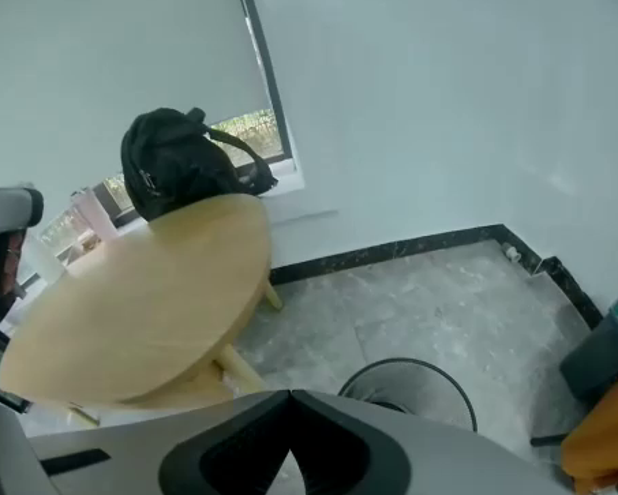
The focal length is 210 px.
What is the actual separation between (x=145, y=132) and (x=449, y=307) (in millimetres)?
1004

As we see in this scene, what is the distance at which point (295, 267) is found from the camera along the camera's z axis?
2.621 feet

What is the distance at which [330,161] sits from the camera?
57.5 cm

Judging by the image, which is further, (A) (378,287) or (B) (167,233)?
(A) (378,287)

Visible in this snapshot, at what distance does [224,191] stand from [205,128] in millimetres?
181

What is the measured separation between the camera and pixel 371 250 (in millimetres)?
804

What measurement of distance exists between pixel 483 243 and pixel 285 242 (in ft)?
3.075

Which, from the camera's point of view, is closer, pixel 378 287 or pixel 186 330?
pixel 186 330

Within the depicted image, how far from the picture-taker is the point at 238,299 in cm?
20.8

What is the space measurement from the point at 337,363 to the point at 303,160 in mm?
586

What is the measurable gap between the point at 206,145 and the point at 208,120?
0.233m

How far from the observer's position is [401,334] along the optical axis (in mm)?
576

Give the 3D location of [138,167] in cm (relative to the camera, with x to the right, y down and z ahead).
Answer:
(-38.9, -20.7, 39.0)

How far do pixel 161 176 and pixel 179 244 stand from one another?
22.6cm

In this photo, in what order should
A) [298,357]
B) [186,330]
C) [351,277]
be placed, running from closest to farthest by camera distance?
[186,330], [298,357], [351,277]

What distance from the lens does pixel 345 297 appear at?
2.402 ft

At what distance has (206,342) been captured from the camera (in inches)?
6.73

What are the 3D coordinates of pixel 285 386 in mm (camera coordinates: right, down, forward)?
(-64, 397, 501)

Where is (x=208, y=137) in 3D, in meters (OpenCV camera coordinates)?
(-0.275, -0.322, 0.526)

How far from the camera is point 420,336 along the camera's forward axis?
55.8 cm

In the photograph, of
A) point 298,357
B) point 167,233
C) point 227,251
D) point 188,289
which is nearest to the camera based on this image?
point 188,289

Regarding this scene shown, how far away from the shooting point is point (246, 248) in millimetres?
280

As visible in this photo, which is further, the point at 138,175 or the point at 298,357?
the point at 298,357
